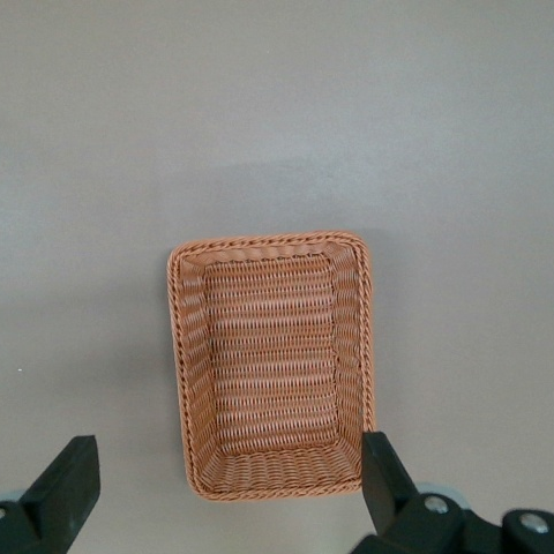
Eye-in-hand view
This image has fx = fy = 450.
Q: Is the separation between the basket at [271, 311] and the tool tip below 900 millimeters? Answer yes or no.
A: yes
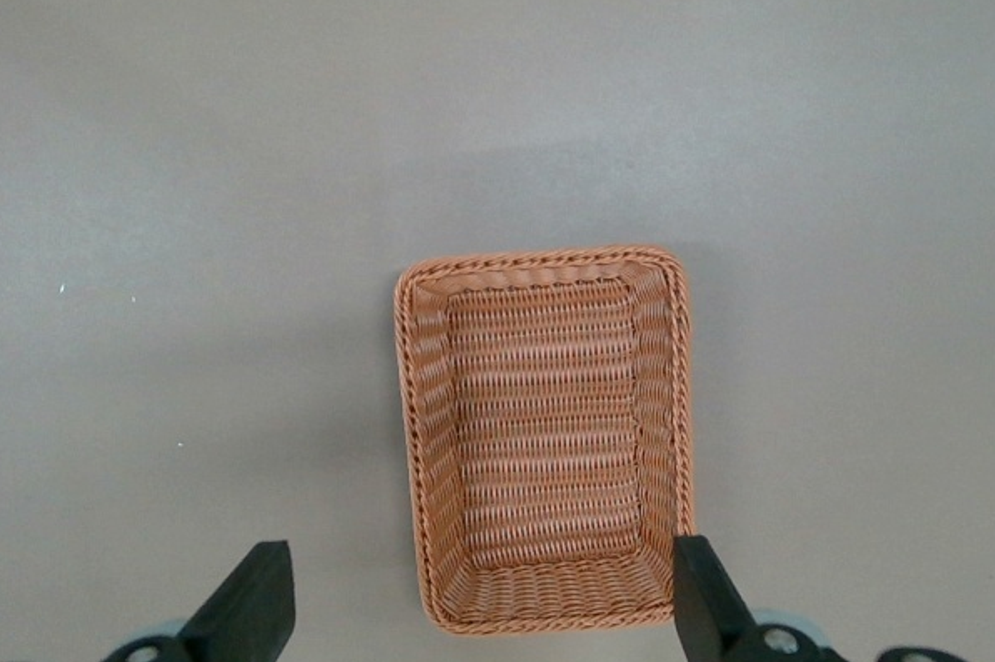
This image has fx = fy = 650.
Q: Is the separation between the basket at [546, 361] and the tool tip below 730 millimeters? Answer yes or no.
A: yes
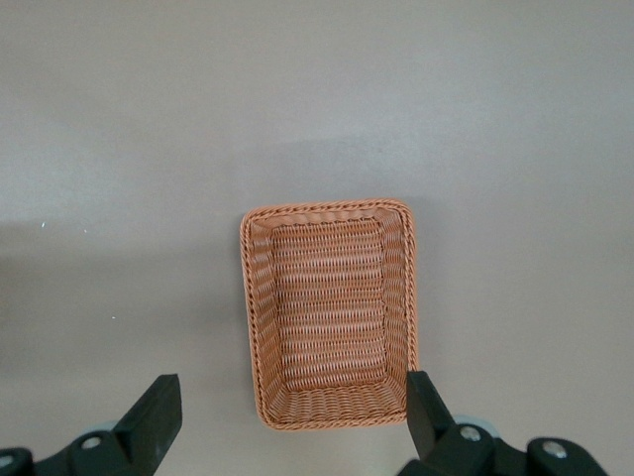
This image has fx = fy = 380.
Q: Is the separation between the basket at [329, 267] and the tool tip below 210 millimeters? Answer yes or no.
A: no
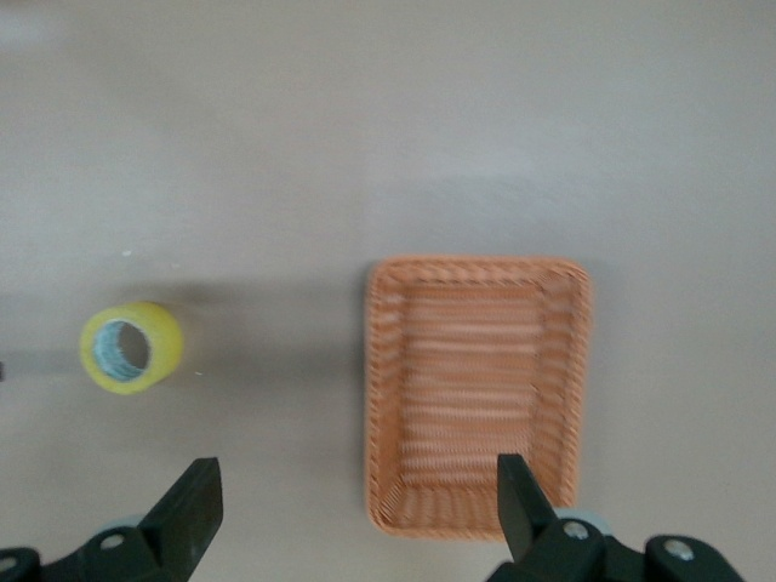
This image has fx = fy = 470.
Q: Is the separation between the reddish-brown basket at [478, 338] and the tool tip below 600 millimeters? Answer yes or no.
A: yes
